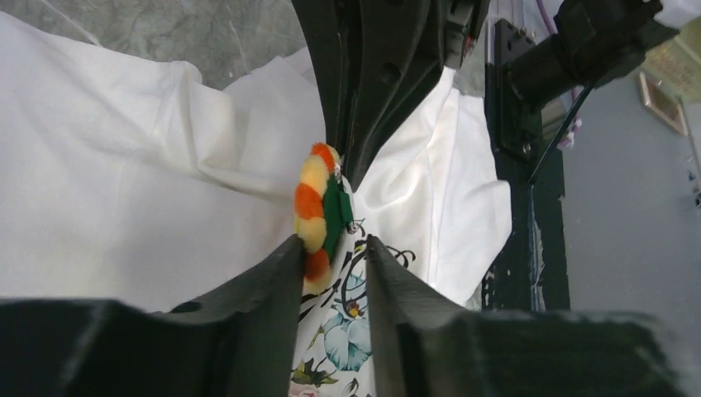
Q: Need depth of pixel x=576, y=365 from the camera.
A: 3cm from the camera.
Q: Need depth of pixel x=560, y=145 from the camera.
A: 44cm from the camera.
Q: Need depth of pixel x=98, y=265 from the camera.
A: 18cm from the camera.
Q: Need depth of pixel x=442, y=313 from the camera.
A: 7cm from the camera.
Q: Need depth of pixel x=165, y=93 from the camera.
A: 23cm from the camera.
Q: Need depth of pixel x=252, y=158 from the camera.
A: 24cm from the camera.
